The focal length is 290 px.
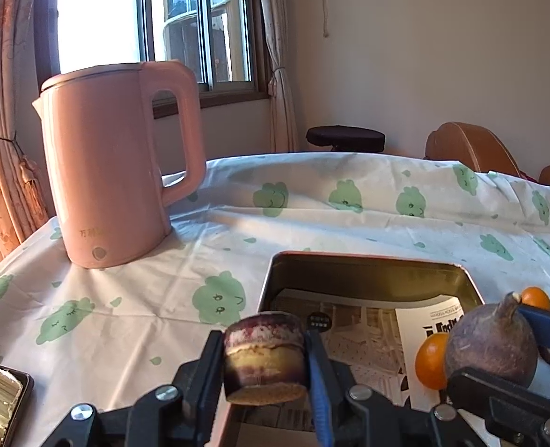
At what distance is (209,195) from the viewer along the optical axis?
1.210ft

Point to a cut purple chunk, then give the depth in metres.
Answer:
(264, 362), 0.087 metres

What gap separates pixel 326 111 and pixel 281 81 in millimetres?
505

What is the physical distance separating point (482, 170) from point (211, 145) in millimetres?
1429

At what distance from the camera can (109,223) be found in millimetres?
260

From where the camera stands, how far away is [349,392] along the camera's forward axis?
0.07m

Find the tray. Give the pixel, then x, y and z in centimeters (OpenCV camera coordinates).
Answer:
(364, 270), at (6.6, 3.3, 20.1)

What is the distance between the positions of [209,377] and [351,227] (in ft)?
0.89

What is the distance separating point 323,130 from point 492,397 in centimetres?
216.5

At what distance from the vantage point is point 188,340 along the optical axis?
183 mm

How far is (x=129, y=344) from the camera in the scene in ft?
0.58

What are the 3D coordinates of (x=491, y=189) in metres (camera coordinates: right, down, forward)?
(0.335, -0.067, 0.351)

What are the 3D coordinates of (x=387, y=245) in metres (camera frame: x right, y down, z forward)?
(0.114, 0.020, 0.275)

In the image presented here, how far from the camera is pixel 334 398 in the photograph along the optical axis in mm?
69

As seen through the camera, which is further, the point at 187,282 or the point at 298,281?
the point at 187,282

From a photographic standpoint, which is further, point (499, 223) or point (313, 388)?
point (499, 223)

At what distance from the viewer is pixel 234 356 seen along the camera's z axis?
0.299 ft

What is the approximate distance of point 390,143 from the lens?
2.28 metres

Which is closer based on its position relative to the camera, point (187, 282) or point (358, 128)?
point (187, 282)
